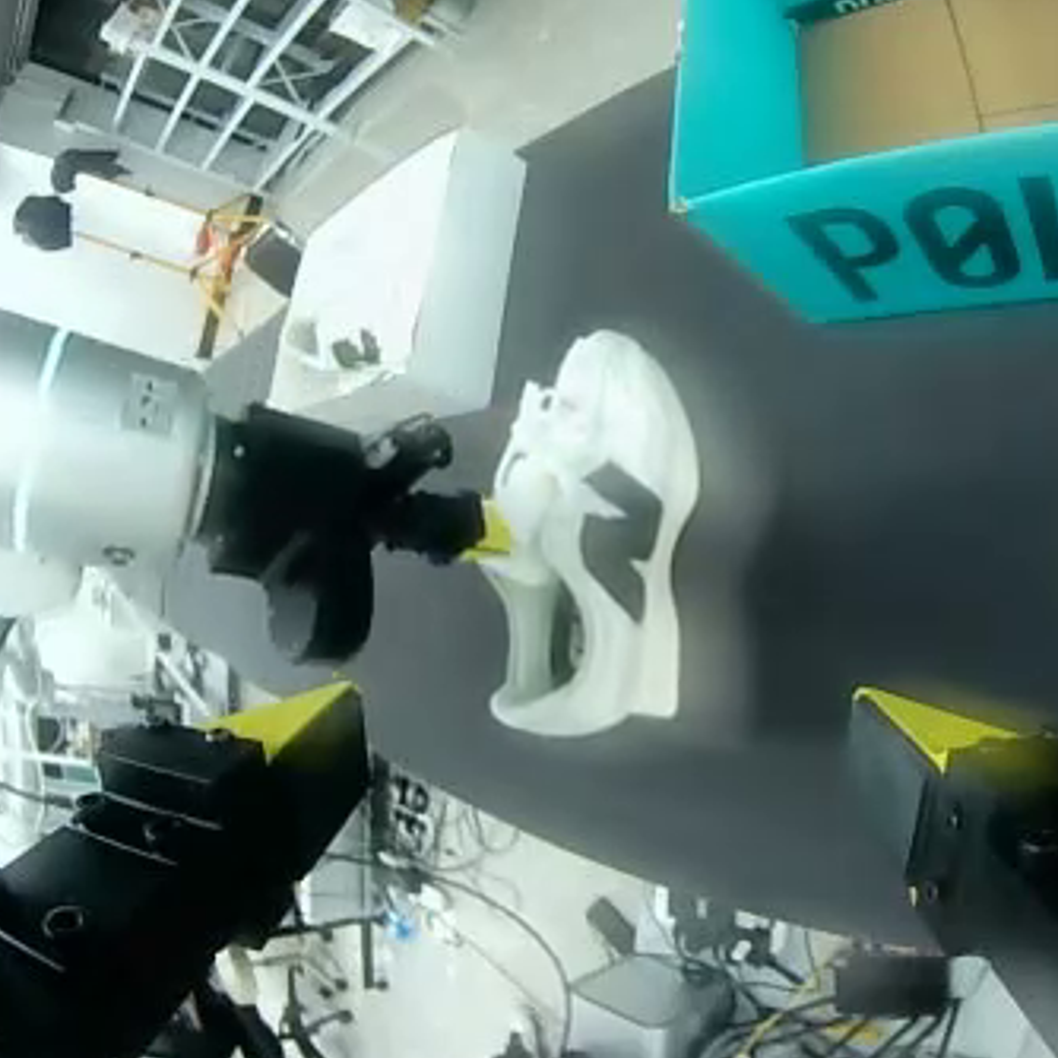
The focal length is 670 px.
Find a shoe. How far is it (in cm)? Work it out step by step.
Location: (597, 479)
Endpoints: (570, 733), (610, 333)
Span in pixels = sqrt((610 - 570)^2 + (733 - 333)^2) = 402 px
True span ≈ 28.1 cm
Depth = focal length * true span / span in pixels = 670 * 28.1 / 402 = 46.8 cm
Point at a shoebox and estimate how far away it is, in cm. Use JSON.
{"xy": [1034, 52], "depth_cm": 33.9}
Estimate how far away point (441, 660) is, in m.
0.621
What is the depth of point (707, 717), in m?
0.423
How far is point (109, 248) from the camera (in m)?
3.488
